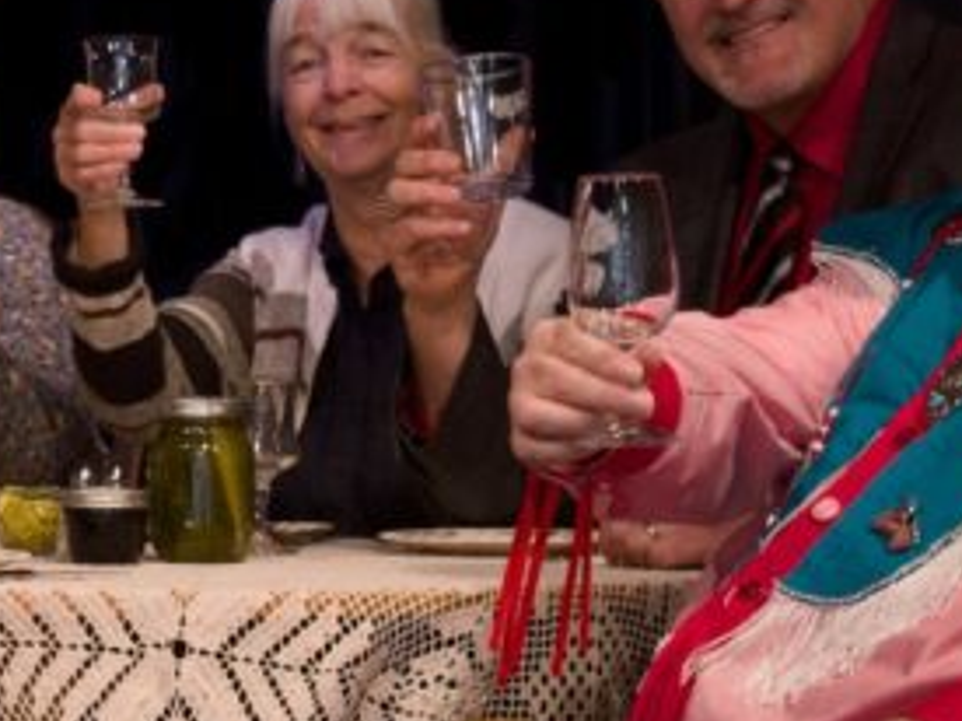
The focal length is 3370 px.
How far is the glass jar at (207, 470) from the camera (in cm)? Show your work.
Endpoints: (200, 397), (200, 563)
Physical size: about 16.1 cm
Size in the image = 563 - 397 = 166 px
Distance from the camera = focal length * physical size / size in the image = 3370 * 16.1 / 166 = 326.8 cm
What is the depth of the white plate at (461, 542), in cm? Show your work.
Endpoints: (377, 542), (567, 542)
Physical size: about 18.8 cm
Size in the image = 567 - 377 = 190 px
Distance from the camera = focal length * physical size / size in the image = 3370 * 18.8 / 190 = 333.5 cm
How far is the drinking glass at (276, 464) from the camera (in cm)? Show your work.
Endpoints: (273, 379), (275, 552)
Physical size: about 18.5 cm
Size in the image = sqrt((275 - 273)^2 + (552 - 379)^2) = 173 px
Distance from the camera = focal length * physical size / size in the image = 3370 * 18.5 / 173 = 360.4 cm
